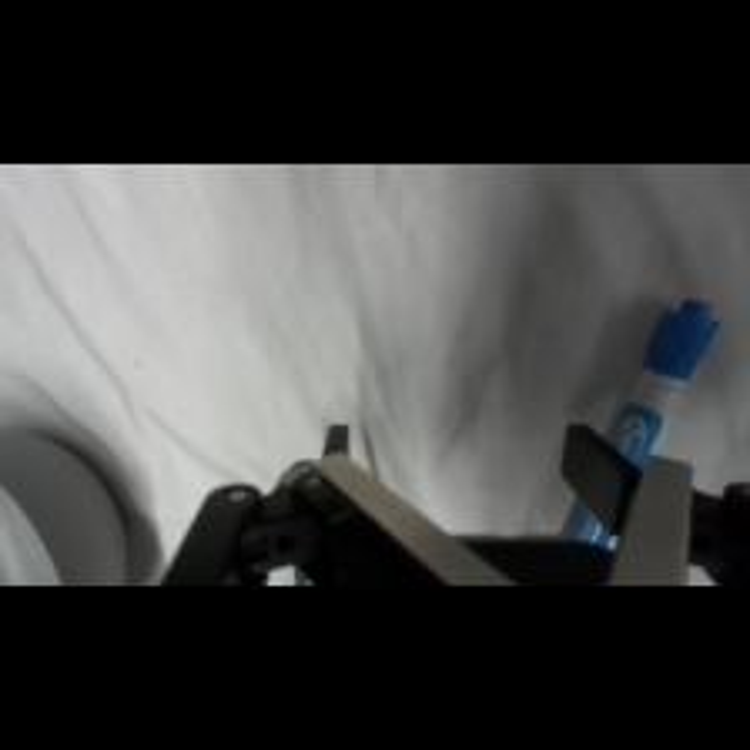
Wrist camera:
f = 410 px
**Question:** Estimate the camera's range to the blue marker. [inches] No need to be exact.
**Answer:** 6 in

